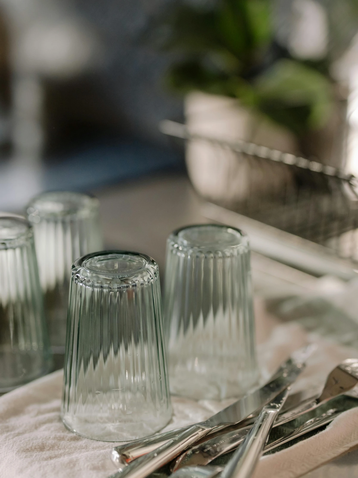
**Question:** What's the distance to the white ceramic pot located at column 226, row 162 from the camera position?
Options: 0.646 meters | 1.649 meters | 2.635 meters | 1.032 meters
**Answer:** 1.032 meters

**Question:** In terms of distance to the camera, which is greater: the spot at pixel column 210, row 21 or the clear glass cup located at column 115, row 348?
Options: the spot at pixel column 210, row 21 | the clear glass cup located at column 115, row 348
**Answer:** the spot at pixel column 210, row 21

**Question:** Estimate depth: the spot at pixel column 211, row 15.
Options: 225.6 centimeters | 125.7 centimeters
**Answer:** 125.7 centimeters

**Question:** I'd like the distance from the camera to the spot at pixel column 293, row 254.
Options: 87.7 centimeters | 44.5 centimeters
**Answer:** 87.7 centimeters

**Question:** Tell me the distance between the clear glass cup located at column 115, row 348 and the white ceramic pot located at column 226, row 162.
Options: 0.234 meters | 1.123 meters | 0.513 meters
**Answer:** 0.513 meters

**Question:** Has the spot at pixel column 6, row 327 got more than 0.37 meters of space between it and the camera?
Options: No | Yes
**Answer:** Yes

